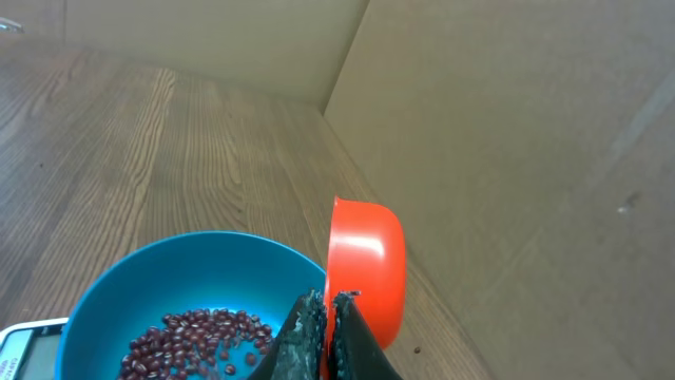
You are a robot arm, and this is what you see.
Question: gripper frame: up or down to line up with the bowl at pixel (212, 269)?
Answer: Down.

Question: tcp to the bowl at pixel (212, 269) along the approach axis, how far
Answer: Around 148 mm.

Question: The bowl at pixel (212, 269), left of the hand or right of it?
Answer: Left.

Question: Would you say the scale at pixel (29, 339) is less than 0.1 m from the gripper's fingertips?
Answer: No.

